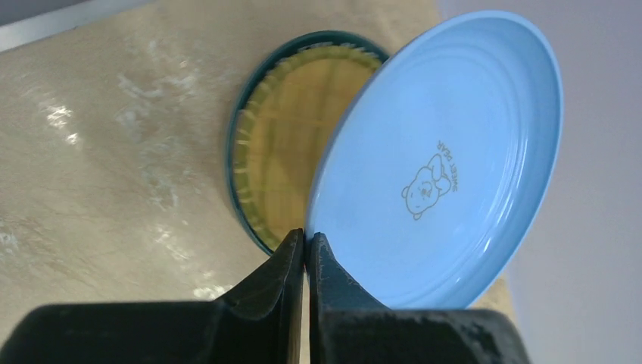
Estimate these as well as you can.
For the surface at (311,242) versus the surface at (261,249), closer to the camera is the surface at (311,242).
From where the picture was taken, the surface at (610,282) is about 400 millimetres away.
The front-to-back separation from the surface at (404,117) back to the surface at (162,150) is 59 millimetres.
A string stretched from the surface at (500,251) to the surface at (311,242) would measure 179 millimetres.
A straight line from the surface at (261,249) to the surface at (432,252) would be 124 millimetres long.
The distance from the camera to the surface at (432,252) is 221 millimetres.
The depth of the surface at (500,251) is 240 millimetres.
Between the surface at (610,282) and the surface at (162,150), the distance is 519 millimetres.
